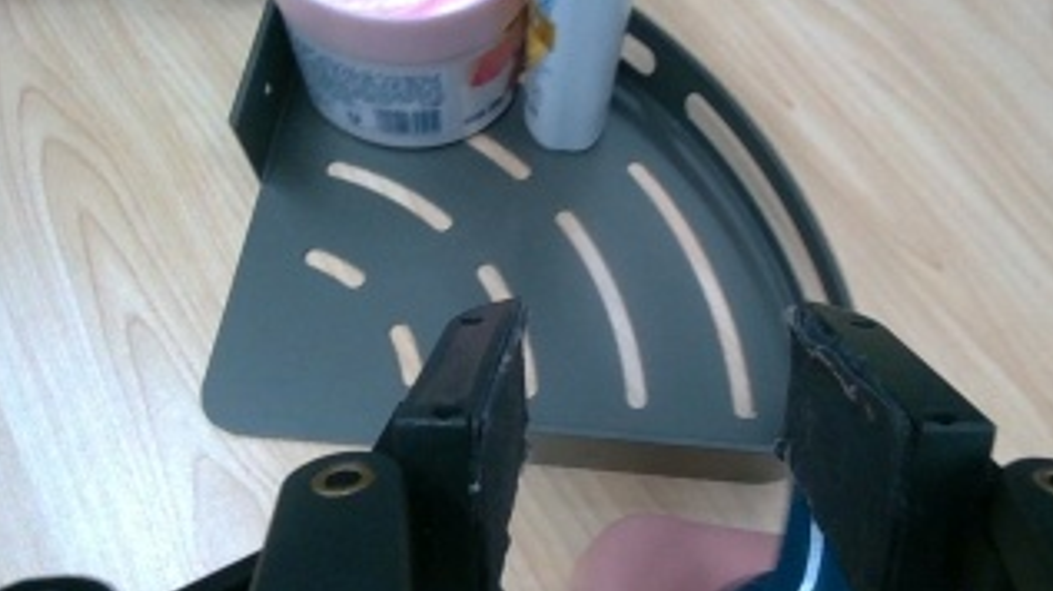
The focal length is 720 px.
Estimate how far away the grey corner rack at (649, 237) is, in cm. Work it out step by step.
True span ≈ 21.7 cm
Edge pixels: (258, 206), (833, 263)
Apparent span = √((833 - 258)² + (263 - 206)²) = 578 px
Depth = focal length · true span / apparent span = 720 · 21.7 / 578 = 27.0 cm
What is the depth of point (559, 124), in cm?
28.9
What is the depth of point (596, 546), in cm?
23.9
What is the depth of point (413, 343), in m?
0.26
